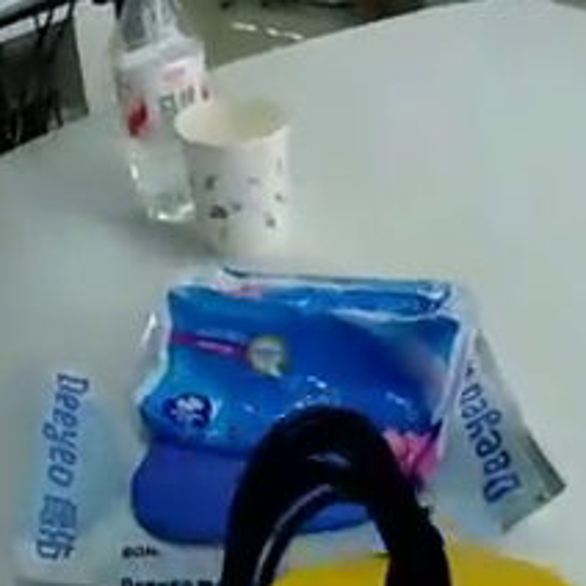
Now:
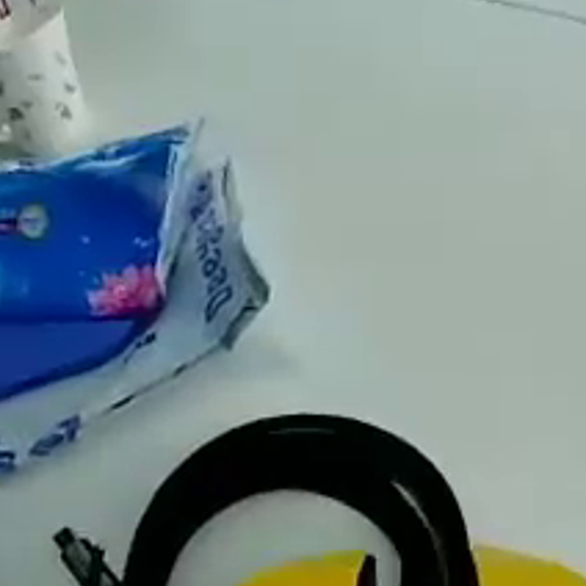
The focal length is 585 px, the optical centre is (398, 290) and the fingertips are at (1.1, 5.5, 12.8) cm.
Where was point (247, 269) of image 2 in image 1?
[538, 462]
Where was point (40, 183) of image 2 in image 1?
[283, 316]
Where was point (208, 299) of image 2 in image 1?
[486, 481]
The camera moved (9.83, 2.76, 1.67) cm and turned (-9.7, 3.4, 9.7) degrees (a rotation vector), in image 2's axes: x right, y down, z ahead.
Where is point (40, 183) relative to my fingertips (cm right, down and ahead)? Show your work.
Same point in image 1: (283, 316)
Lens distortion: too large to triangulate
Estimated depth ≈ 22.8 cm
Right of the camera ≈ -16.4 cm
Down from the camera ≈ -4.9 cm
Offset = (right, down, depth) − fingertips = (-16.4, -4.9, 22.8) − (1.1, 5.5, 12.8) = (-17.5, -10.4, 10.0) cm
Between the fingers? no
